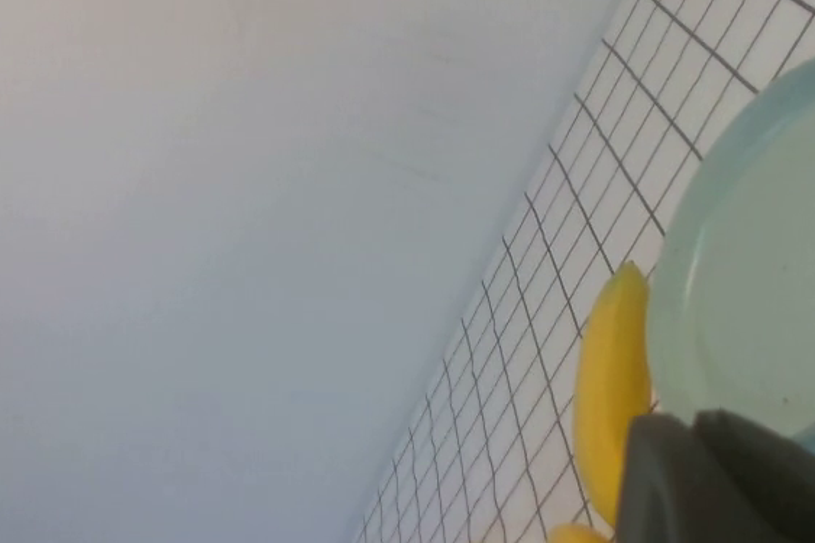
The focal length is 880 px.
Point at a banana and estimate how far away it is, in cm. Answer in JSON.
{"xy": [613, 380], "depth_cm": 48.2}
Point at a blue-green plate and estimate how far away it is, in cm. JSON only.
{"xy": [734, 314], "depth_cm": 43.2}
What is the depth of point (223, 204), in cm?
78.1
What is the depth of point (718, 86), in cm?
51.9
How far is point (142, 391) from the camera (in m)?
0.886
